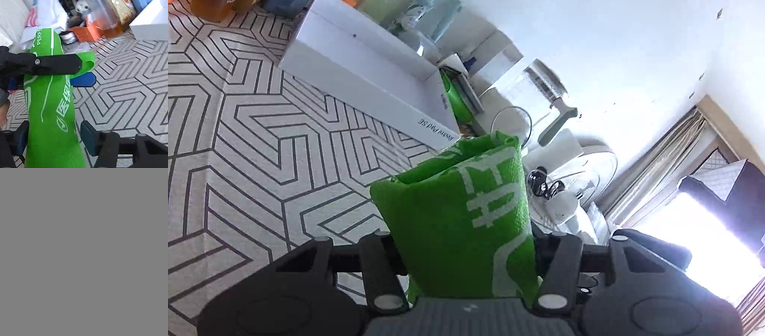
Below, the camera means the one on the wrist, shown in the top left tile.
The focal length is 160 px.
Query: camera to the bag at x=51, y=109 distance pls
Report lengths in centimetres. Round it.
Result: 13 cm or so.
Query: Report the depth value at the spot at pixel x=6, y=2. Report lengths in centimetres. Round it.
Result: Looks like 99 cm.
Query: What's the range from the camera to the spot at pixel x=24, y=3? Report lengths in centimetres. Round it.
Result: 107 cm or so.
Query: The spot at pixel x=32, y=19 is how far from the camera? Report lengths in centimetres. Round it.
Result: Roughly 61 cm from the viewpoint.
